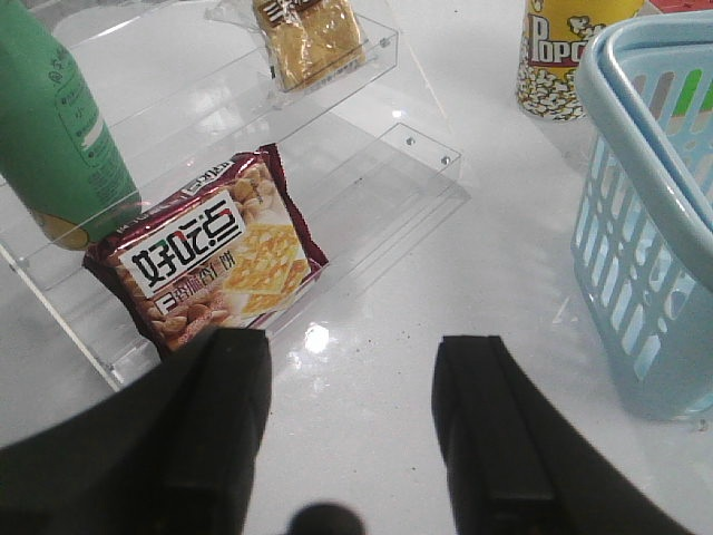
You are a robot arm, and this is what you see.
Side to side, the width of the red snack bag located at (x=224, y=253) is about 13.7 cm.
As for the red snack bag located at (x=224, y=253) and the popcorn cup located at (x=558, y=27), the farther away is the popcorn cup.
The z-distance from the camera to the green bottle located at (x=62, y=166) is 31.5 cm.
